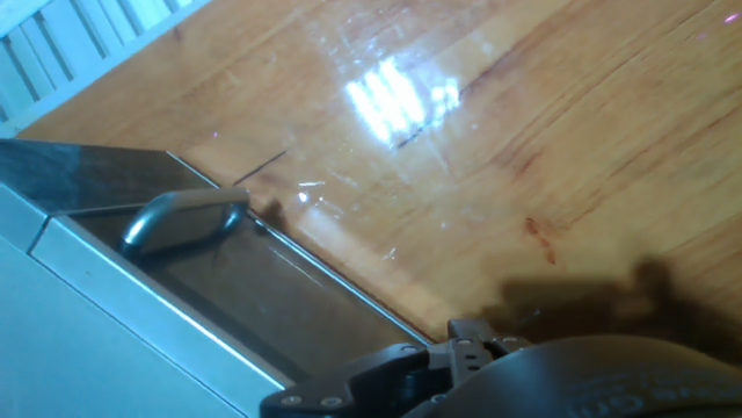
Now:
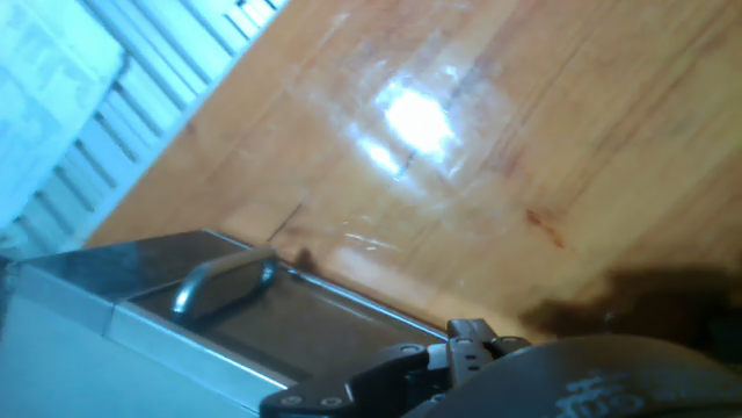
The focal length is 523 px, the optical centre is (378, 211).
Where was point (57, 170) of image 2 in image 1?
[6, 40]
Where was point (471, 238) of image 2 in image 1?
[461, 233]
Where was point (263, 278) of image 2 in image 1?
[227, 223]
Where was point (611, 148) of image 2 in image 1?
[631, 174]
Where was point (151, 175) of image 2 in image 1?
[117, 75]
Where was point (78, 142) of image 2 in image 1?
[38, 15]
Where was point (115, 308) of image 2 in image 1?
[50, 221]
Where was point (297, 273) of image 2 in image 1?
[263, 226]
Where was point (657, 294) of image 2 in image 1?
[636, 335]
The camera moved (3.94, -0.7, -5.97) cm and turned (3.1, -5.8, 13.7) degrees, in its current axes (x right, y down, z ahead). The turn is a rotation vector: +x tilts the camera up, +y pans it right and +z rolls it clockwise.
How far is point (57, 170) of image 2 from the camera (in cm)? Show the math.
Same point in image 1: (6, 40)
Lens distortion: small
Corrected for the turn = (6, 40) rotated by (-3.1, 5.8, -13.7) degrees = (60, 160)
Disparity in y = 160 − 170 = -10 px
Pixels from centre = 160 − 211 = -51 px
Depth = (focal length × move down − pixels from centre × move ahead) ÷ disparity = (523 × (-0.7) − (-51) × (-5.97)) ÷ (-10) = (-366.1 − 304.47) ÷ (-10) = -670.57 ÷ (-10) = 67.1 cm
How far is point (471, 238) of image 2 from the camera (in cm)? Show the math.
Same point in image 1: (461, 233)
Lens distortion: small
Corrected for the turn = (461, 233) rotated by (-3.1, 5.8, -13.7) degrees = (523, 235)
Disparity in x = 523 − 471 = 52 px
Pixels from centre = 523 − 378 = 145 px
Depth = (focal length × move right − pixels from centre × move ahead) ÷ disparity = (523 × 3.94 − 145 × (-5.97)) ÷ 52 = (2060.62 − (-865.65)) ÷ 52 = 2926.27 ÷ 52 = 56.3 cm
